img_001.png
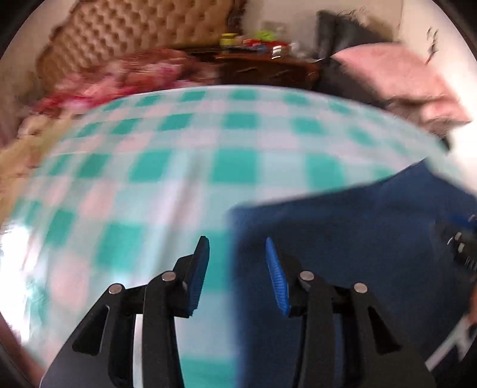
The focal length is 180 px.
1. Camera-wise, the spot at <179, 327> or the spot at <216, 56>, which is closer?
The spot at <179, 327>
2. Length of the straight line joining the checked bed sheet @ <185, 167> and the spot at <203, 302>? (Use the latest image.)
144 millimeters
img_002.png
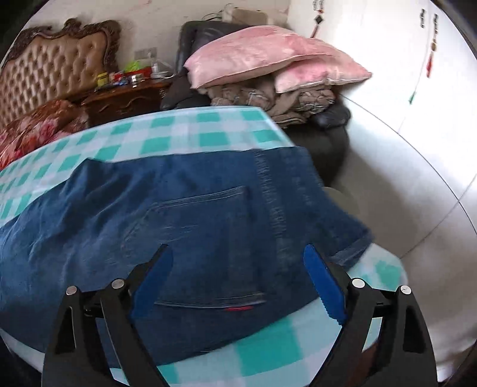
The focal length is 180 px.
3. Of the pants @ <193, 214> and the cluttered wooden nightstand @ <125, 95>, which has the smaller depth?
The pants
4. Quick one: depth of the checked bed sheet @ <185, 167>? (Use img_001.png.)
203 millimeters
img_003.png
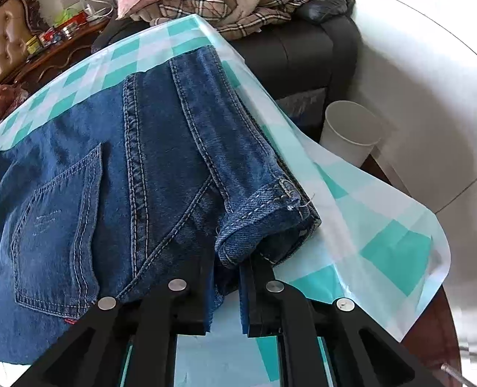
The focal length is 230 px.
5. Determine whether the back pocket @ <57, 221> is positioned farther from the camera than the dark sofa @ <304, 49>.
No
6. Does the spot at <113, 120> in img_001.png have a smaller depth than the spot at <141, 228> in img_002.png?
No
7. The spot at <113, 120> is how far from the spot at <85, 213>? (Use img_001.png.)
236 millimeters
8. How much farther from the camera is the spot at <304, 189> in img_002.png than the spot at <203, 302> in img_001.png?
97 millimeters
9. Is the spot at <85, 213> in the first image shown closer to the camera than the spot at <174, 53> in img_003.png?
Yes
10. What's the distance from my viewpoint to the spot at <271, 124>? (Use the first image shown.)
260 millimeters
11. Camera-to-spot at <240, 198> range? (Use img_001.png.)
177 millimeters
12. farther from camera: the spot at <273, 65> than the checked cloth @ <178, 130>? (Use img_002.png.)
Yes
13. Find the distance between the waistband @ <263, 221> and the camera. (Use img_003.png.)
101 millimeters
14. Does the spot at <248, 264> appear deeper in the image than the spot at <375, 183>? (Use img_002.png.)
No
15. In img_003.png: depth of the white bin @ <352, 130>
757 millimeters
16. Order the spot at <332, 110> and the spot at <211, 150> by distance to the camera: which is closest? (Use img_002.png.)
The spot at <211, 150>
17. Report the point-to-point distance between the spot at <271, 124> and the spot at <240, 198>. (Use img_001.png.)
147 millimeters
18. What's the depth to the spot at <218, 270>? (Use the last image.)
102 millimeters
